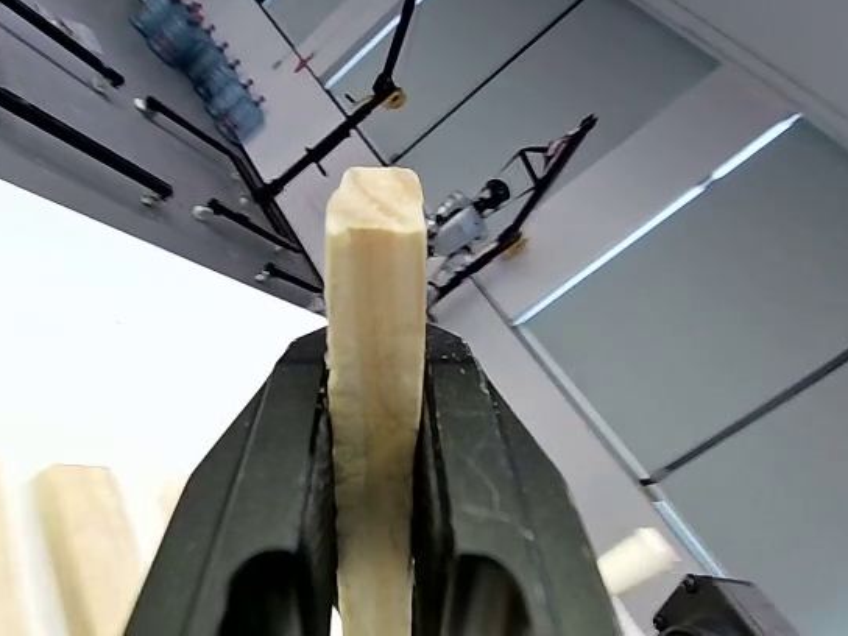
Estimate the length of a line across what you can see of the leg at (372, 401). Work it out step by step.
Actual size ≈ 1.3 cm
Edge pixels: (329, 401), (421, 401)
Apparent size = 421 - 329 = 92 px
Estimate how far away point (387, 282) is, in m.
0.06
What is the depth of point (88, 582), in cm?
21.9
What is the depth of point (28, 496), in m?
0.25
